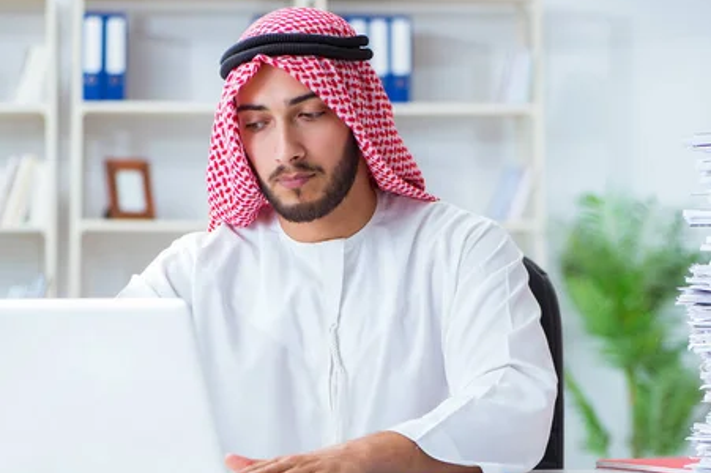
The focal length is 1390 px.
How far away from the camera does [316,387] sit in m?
2.26

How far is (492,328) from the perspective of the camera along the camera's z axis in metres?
2.06

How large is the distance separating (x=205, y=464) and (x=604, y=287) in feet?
13.2

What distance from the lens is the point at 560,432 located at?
2149 millimetres

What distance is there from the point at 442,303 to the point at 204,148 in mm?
3112

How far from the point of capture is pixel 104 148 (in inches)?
206

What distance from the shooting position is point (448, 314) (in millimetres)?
2234

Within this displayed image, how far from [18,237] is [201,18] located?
3.53ft

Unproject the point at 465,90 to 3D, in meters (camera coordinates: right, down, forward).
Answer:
(0.43, -0.57, 5.40)

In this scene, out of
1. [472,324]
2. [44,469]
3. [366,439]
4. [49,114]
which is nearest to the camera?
[44,469]

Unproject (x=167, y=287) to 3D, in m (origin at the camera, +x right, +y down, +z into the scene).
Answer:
(-0.31, 0.09, 2.32)

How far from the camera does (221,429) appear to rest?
2.26 metres

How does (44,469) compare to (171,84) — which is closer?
(44,469)

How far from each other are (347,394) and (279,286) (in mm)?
229

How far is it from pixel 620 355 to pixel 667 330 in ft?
0.72

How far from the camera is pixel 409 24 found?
5014mm

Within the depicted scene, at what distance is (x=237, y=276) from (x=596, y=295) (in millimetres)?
2981

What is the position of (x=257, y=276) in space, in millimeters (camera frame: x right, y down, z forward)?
(-167, 69, 2370)

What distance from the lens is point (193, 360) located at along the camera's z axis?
4.12ft

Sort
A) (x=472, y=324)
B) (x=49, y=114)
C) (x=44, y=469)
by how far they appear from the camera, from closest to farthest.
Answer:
1. (x=44, y=469)
2. (x=472, y=324)
3. (x=49, y=114)

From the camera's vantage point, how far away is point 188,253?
2378 millimetres

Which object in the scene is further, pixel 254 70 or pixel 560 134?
pixel 560 134

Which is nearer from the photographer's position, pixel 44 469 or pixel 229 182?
pixel 44 469
